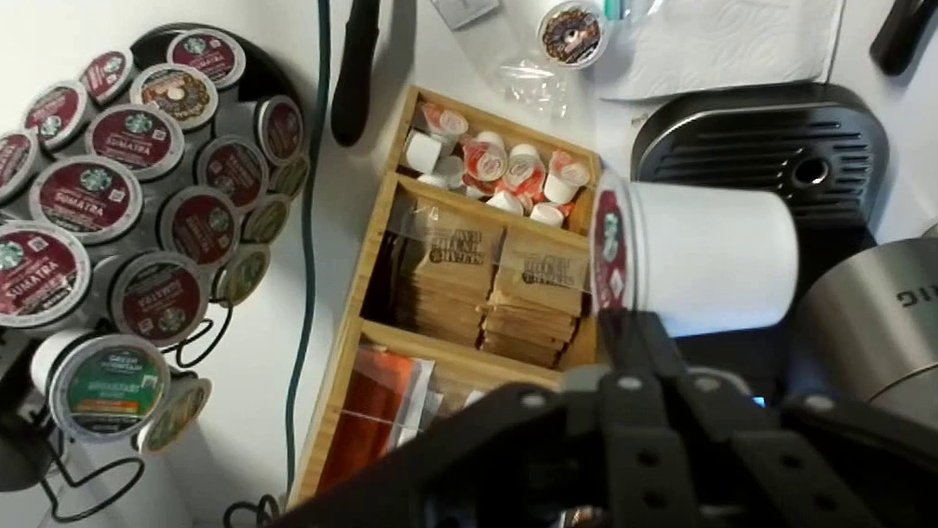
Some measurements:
Query: Hey, how wide's the white capsule at [712, 258]?
Result: 55 mm
Query: If you stretched a string from the capsule rack at [93, 192] straight to the white capsule at [712, 258], how long would it be?
Result: That's roughly 326 mm.
